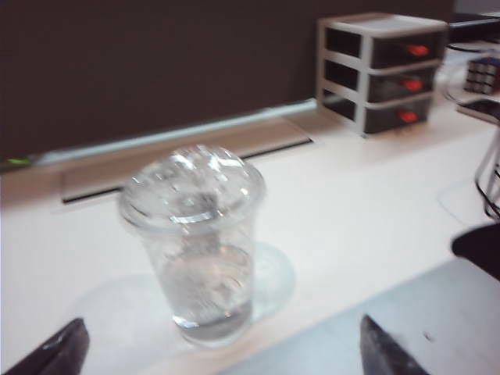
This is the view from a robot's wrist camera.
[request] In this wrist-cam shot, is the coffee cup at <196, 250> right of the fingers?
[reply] no
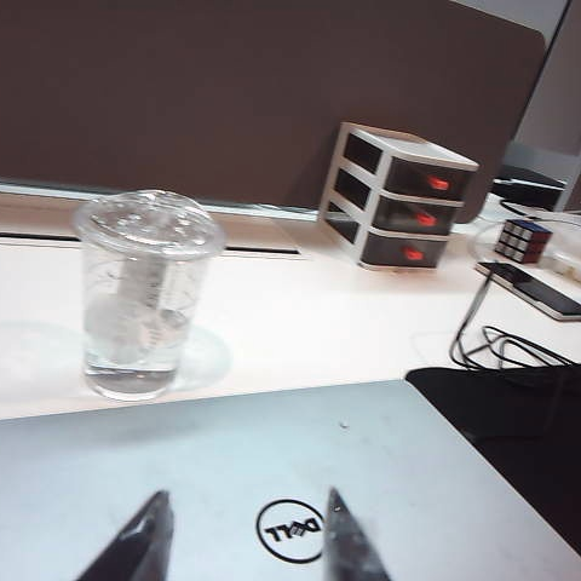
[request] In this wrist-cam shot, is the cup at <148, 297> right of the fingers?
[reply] no
